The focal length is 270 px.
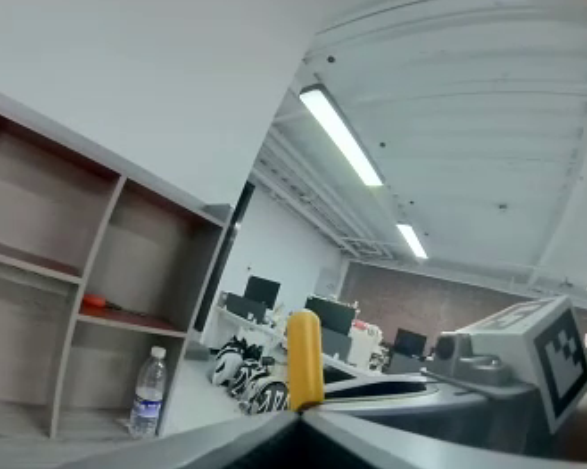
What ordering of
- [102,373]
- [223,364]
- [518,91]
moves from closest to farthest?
[102,373] < [518,91] < [223,364]

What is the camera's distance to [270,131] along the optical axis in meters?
3.040

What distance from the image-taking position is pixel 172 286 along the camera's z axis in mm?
681

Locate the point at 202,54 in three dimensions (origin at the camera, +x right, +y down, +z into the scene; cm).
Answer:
(-25.6, -52.5, 71.1)

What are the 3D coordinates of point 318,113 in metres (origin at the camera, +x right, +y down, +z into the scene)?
(0.181, -0.912, 1.987)

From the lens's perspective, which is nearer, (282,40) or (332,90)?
(282,40)

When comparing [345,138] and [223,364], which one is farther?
[223,364]

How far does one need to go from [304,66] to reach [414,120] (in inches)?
41.66

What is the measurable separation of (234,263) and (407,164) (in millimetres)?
2789

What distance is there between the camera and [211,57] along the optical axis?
2.407 feet

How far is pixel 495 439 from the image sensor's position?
0.331 feet

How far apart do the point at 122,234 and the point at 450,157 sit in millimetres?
2851

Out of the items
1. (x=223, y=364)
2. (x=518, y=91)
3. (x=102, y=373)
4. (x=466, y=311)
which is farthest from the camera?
(x=466, y=311)

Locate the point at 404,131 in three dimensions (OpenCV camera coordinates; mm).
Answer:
(1037, -1015, 2462)

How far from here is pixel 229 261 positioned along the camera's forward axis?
406.3 centimetres

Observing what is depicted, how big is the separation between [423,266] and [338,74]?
402.8cm

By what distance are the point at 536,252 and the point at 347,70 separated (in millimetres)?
3596

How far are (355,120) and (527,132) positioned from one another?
1.522 m

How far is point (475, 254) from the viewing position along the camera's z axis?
4138 millimetres

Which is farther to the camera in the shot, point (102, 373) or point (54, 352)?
point (102, 373)

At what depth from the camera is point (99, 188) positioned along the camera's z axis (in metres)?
0.545

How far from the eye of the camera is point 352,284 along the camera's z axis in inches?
209.94

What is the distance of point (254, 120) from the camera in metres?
0.877
